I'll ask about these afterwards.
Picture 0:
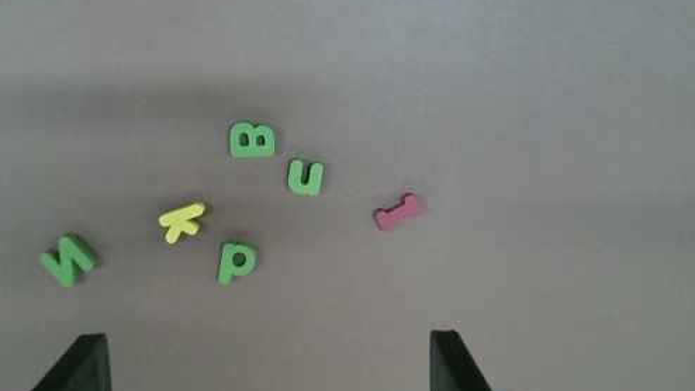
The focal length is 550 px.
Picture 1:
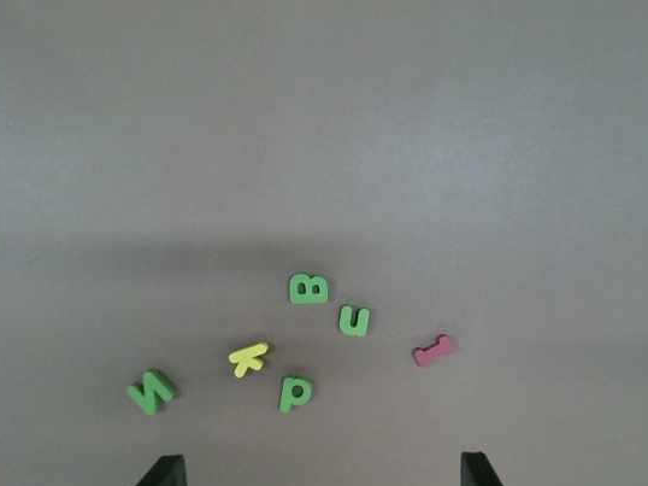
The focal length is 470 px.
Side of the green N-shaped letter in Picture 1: left.
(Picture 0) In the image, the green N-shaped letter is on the left.
